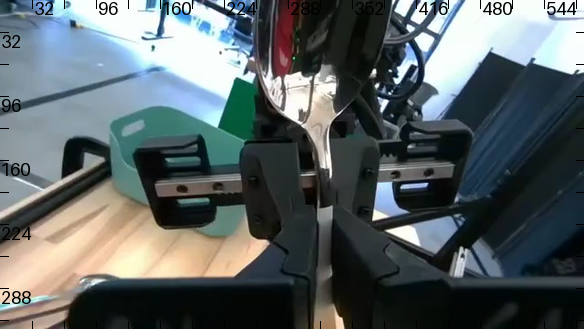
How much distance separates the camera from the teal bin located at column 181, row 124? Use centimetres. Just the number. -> 61.8
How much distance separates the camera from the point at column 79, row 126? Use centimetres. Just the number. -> 197.3
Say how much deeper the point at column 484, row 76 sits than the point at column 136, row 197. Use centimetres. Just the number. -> 346.4
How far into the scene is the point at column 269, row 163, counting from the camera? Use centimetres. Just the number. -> 14.7
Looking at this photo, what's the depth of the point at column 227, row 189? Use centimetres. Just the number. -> 17.0
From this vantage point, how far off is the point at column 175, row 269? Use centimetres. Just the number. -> 44.9
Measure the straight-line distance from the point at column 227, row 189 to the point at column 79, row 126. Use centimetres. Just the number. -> 230.9
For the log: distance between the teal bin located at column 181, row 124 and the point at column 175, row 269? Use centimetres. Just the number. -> 30.3
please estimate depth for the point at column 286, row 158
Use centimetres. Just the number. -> 14.8
